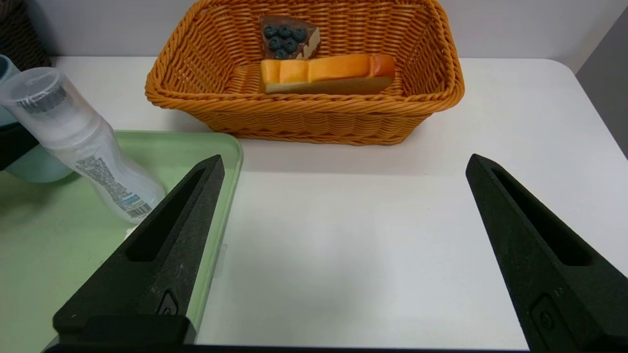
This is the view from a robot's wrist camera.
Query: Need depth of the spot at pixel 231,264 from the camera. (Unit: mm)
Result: 284 mm
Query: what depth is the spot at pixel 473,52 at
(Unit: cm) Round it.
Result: 44 cm
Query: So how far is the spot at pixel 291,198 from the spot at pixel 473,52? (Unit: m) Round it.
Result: 0.34 m
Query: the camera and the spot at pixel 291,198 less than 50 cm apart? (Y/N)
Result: Y
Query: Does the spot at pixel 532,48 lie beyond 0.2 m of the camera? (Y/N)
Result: Y
